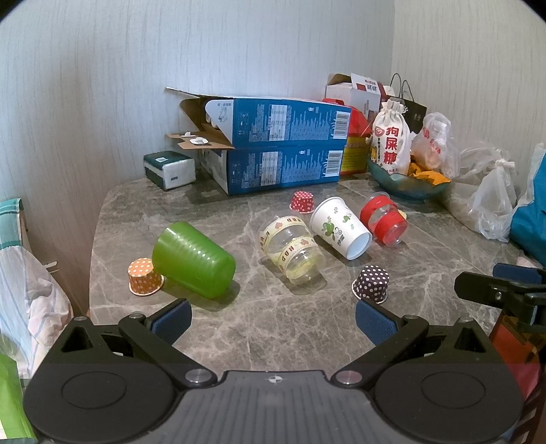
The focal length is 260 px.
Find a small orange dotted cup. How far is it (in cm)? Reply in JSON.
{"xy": [145, 281], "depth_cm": 27.8}
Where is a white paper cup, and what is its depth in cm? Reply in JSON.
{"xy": [334, 222], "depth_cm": 35.9}
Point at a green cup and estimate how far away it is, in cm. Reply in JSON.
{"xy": [184, 255], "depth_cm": 26.5}
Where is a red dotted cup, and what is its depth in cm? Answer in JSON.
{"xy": [302, 202], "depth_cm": 47.5}
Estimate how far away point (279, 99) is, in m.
0.452
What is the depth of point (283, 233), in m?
0.309
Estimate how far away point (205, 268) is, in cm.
26.1
